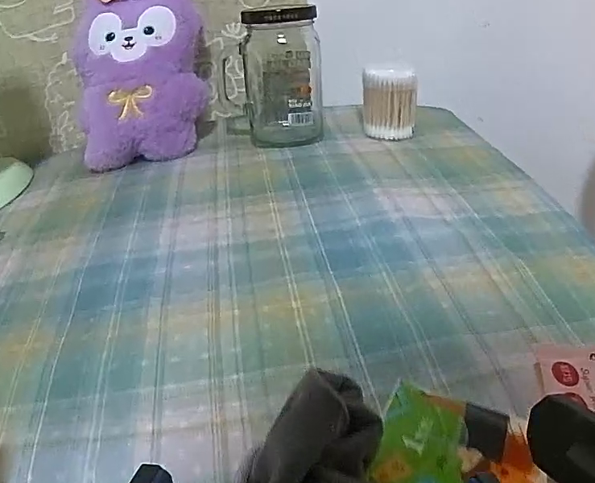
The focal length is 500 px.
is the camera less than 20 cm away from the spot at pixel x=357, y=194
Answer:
No
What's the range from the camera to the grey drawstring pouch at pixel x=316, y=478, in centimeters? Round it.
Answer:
Around 12 cm.
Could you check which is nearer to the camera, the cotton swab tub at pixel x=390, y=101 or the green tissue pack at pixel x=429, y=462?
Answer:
That would be the green tissue pack.
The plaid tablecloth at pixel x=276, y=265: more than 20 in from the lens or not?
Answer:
No
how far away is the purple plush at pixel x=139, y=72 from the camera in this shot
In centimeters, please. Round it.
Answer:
Looks like 45 cm.
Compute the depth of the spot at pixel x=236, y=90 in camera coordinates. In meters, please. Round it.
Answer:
About 0.56 m from the camera.
